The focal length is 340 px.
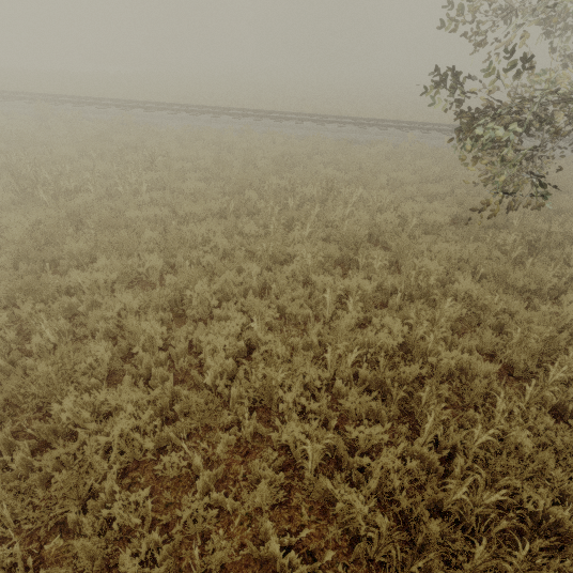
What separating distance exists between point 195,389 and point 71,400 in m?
1.37

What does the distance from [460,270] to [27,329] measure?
823cm

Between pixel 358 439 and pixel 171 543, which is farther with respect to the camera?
pixel 358 439

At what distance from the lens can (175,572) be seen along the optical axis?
317cm

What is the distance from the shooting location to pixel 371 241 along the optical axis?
8739 mm

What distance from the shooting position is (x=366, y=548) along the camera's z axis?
3.21 meters

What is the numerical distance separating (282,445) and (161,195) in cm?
763

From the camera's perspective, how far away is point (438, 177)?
12680mm

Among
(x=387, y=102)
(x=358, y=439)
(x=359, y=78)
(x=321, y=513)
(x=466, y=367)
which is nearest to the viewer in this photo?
(x=321, y=513)

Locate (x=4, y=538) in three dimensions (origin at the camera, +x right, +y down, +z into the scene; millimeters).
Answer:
(-2707, 2426, 3354)

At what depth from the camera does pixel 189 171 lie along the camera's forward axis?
1192 cm

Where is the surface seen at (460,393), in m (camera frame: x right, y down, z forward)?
(2.56, 1.58, 4.94)

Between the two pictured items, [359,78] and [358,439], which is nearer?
[358,439]

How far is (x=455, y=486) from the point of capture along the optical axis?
3.30 meters

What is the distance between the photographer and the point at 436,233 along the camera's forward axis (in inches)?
353

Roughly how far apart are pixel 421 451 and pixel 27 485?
4.20 metres

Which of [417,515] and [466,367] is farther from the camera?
[466,367]

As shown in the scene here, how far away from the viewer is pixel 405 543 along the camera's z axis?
3.40 metres

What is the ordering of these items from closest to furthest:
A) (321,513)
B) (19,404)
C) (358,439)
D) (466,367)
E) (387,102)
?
(321,513) → (358,439) → (19,404) → (466,367) → (387,102)
